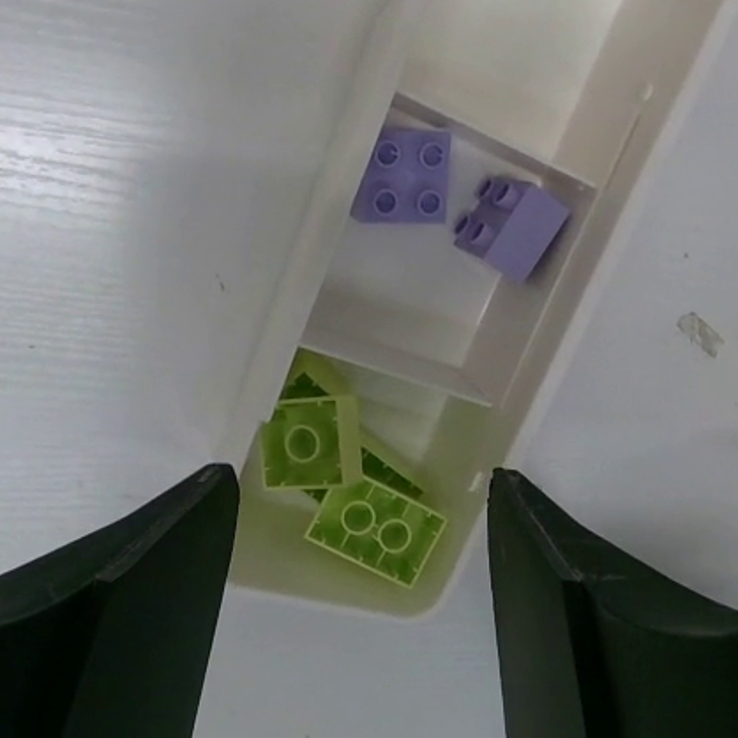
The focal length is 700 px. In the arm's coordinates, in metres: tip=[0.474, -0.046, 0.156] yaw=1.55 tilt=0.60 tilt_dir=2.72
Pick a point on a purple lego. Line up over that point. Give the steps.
Purple lego: pixel (403, 188)
Where the gripper would land: (296, 380)
Offset right in the picture: about 0.045 m
Offset up in the picture: about 0.058 m
Picture right, in the arm's axes = (cos(yaw), sin(yaw)) = (cos(1.55), sin(1.55)) = (0.021, 1.000)
Picture up, in the arm's axes = (-sin(yaw), cos(yaw)) = (-1.000, 0.021)
Move = offset right * picture right + offset up * picture up = 0.045 * (0.021, 1.000) + 0.058 * (-1.000, 0.021) = (-0.057, 0.046) m
New position = tip + move = (0.474, -0.046) + (-0.057, 0.046) = (0.417, 0.000) m
Distance to move = sqrt((-0.057)^2 + 0.046^2) = 0.073 m
Lined up before the move (within 0.02 m)? 0.073 >= 0.02, so no
